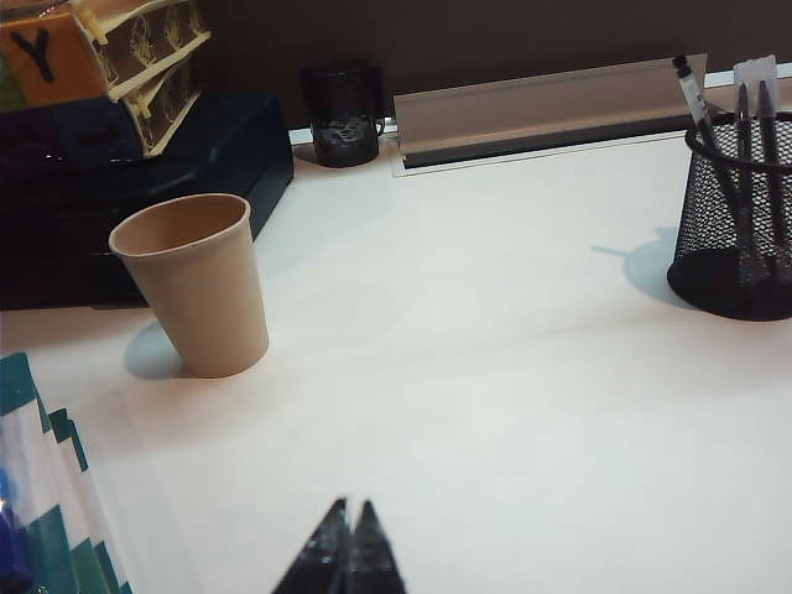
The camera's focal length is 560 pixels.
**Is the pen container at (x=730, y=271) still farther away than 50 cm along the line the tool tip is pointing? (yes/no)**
No.

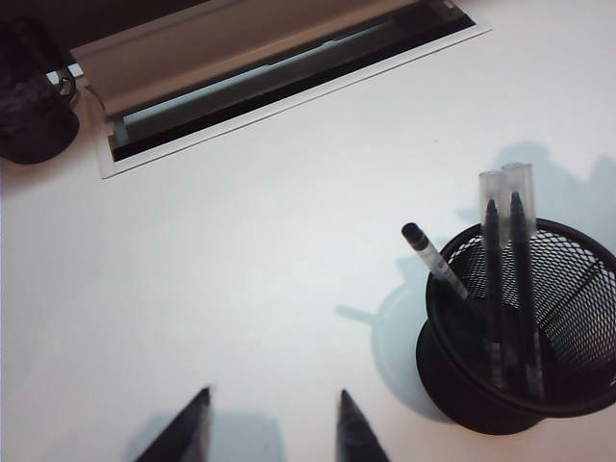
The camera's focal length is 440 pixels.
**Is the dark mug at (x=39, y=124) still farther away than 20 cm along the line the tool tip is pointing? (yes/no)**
Yes.

